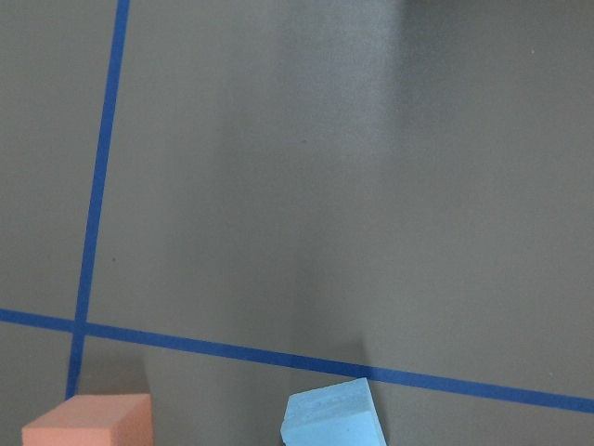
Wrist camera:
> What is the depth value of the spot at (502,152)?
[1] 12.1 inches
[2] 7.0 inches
[1]
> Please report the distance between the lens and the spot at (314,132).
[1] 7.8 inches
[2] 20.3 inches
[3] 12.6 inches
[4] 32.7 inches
[3]
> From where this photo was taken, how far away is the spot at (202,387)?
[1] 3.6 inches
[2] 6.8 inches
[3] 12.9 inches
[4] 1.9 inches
[3]
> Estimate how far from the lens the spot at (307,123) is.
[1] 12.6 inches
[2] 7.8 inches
[1]
